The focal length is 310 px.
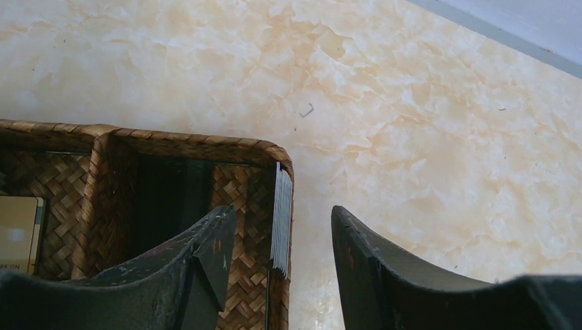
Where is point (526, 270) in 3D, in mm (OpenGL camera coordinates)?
(228, -102, -300)

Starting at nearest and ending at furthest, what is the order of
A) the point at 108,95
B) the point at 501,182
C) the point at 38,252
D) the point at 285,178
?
the point at 285,178 → the point at 38,252 → the point at 108,95 → the point at 501,182

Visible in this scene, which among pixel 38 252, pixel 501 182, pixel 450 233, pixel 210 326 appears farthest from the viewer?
pixel 501 182

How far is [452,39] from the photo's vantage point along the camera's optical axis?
0.328 metres

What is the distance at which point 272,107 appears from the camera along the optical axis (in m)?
0.274

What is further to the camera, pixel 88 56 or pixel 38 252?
pixel 88 56

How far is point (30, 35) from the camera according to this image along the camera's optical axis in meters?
0.242

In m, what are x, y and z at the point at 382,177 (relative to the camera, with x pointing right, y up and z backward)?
(0.083, -0.011, -0.285)

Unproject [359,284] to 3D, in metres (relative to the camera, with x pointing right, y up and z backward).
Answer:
(0.019, -0.034, -0.089)

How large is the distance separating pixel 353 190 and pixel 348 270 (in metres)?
0.178

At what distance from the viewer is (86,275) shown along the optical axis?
0.528 feet

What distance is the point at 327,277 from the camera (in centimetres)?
26.0

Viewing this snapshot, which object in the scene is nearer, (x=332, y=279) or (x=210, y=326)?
(x=210, y=326)

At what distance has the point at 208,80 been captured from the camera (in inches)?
10.47

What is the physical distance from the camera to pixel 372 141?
0.947ft

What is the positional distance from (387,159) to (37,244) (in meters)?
0.282

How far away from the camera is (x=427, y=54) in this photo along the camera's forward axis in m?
0.318

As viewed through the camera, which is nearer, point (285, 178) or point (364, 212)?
point (285, 178)

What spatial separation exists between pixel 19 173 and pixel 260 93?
19.0 centimetres

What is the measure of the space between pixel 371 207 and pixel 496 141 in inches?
6.12

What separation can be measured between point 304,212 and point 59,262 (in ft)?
0.607

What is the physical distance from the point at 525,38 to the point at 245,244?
14.79 inches

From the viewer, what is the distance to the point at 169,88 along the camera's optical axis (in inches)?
10.15
